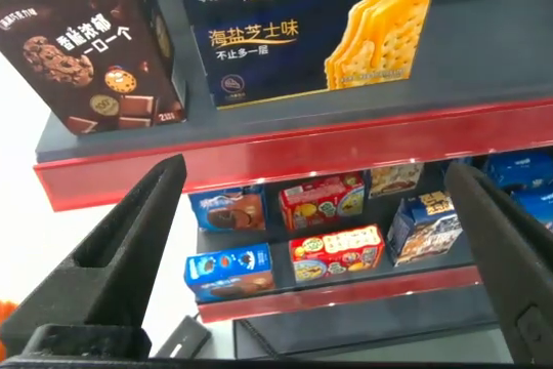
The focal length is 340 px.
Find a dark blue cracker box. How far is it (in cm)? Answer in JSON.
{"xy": [228, 275], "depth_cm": 48.9}
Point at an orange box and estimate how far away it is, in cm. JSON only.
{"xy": [331, 254], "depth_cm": 50.5}
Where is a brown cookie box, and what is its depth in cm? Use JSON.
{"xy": [87, 47], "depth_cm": 18.9}
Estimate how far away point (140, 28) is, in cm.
18.5
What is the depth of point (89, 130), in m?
0.239
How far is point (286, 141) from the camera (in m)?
0.240
